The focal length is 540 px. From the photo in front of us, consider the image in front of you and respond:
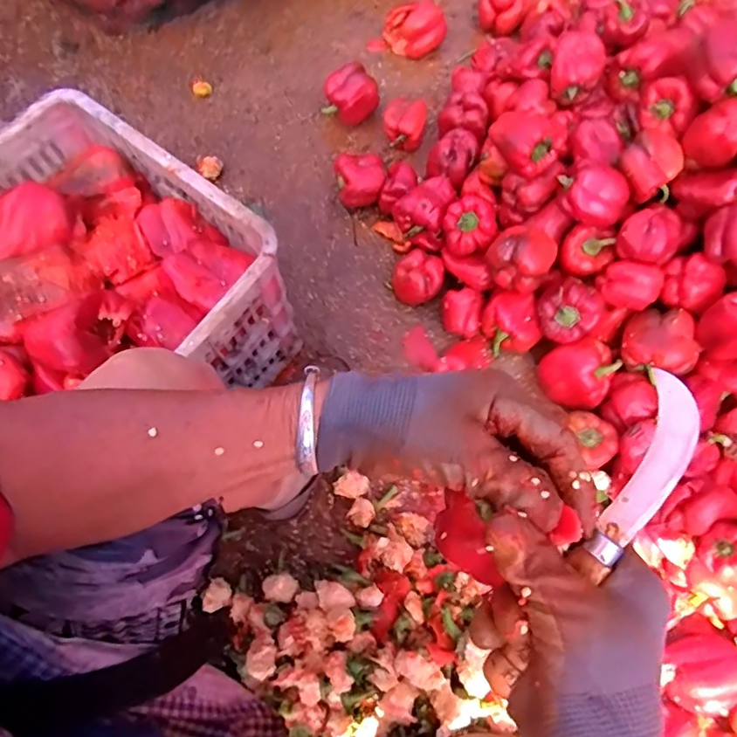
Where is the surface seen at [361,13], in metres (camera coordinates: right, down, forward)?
(-0.015, -0.727, 1.102)

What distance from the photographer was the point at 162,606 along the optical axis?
378 mm

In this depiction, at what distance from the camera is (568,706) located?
0.755 feet

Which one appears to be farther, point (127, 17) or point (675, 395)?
point (127, 17)

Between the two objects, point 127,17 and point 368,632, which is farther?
point 127,17

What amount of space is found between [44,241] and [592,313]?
0.706m

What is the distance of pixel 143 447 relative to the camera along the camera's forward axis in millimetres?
272

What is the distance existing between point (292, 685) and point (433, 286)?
23.16 inches

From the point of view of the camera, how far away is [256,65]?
3.441ft

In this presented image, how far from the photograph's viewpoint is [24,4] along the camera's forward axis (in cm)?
111.0

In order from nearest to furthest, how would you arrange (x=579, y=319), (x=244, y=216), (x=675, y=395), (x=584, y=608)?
(x=584, y=608) → (x=675, y=395) → (x=244, y=216) → (x=579, y=319)

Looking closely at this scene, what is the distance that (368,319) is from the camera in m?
0.876

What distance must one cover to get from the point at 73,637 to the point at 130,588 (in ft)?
0.137

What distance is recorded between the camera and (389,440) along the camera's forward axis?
27.0 cm

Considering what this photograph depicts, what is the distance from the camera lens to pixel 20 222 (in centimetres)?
61.0

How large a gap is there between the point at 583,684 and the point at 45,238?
0.675 metres

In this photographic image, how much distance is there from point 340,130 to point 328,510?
67.7 centimetres

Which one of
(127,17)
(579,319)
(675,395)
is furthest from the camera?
(127,17)

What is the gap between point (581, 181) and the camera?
28.90 inches

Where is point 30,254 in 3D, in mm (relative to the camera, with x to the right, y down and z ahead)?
(-385, -130, 615)

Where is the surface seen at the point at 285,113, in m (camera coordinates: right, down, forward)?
(-0.158, -0.483, 1.018)

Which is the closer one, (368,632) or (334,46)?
(368,632)

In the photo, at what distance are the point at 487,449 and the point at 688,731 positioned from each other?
664 millimetres
